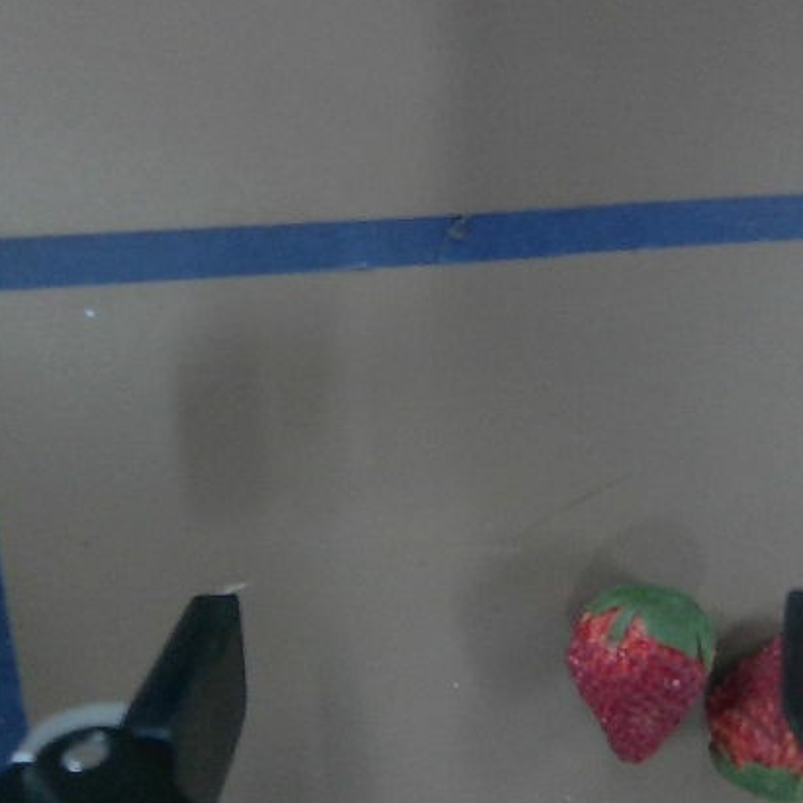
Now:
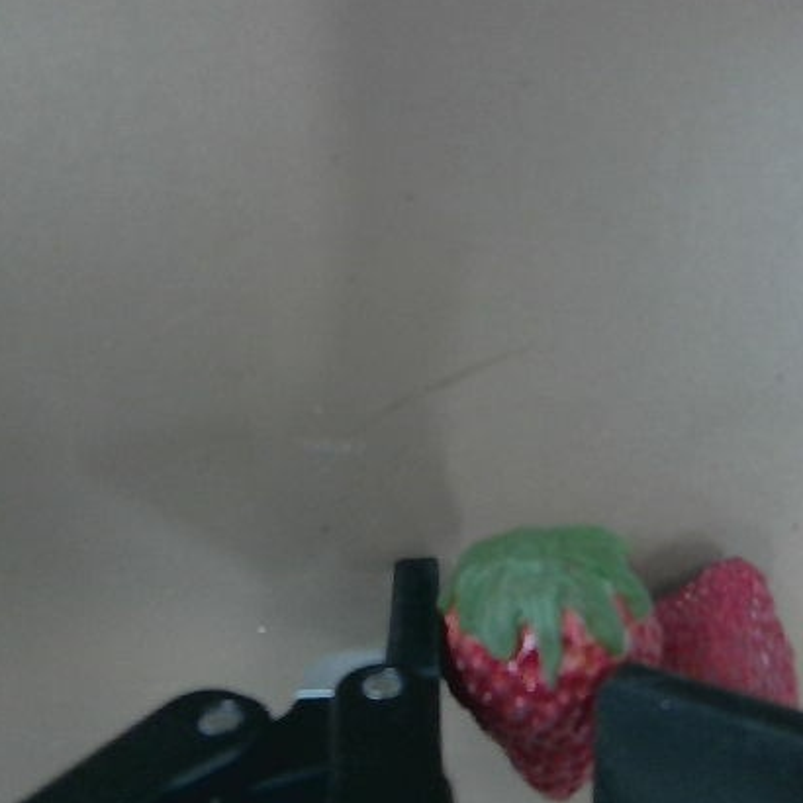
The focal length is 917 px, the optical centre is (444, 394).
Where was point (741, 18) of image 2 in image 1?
[742, 267]
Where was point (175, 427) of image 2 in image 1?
[406, 542]
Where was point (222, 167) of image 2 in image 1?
[435, 383]
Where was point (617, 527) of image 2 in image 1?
[702, 602]
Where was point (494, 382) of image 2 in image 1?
[606, 503]
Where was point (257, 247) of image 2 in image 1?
[455, 428]
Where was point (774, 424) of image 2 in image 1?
out of view
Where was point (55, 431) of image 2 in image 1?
[336, 548]
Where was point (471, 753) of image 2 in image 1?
[610, 783]
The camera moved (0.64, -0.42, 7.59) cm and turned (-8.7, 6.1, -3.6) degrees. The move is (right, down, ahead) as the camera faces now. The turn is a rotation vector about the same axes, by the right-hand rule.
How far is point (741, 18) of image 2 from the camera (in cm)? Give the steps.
Match in image 1: (742, 267)
Lens distortion: small
With the camera's turn undone = (742, 267) rotated by (8.7, -6.1, 3.6) degrees = (656, 143)
Disparity in y = 143 - 18 = 125 px
Pixels from centre = 143 - 394 = -251 px
Depth = (focal length * move down - pixels from centre * move ahead) / disparity = (917 * (-0.42) - (-251) * 7.59) / 125 = (-385.14 - (-1905.09)) / 125 = 1519.95 / 125 = 12.2 cm
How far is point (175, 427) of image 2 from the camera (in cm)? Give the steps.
Match in image 1: (406, 542)
Lens distortion: small
With the camera's turn undone = (406, 542) rotated by (8.7, -6.1, 3.6) degrees = (304, 397)
Disparity in x = 304 - 175 = 129 px
Pixels from centre = 304 - 444 = -140 px
Depth = (focal length * move right - pixels from centre * move ahead) / disparity = (917 * 0.64 - (-140) * 7.59) / 129 = (586.88 - (-1062.6)) / 129 = 1649.48 / 129 = 12.8 cm
